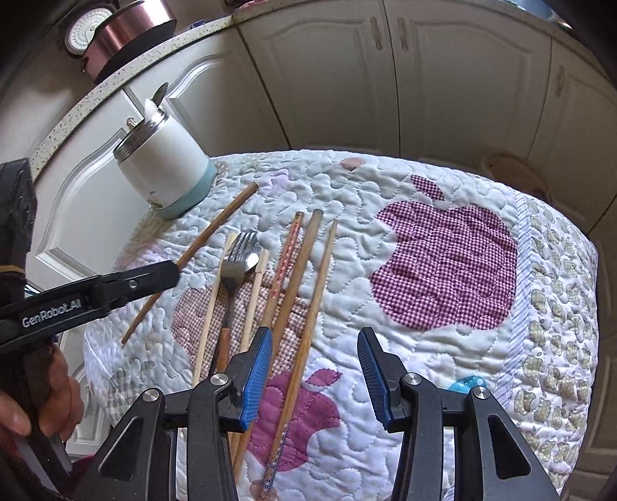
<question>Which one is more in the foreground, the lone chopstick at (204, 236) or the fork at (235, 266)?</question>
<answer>The fork</answer>
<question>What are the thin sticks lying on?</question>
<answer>They are lying on a quilted cloth with apple-shaped patches.</answer>
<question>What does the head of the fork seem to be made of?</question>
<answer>Shiny metal</answer>
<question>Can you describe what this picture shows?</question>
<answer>A gripper with two blue-padded jaws is held over several thin sticks and some cutlery, with a white and teal canister nearby and pale cabinets behind.</answer>
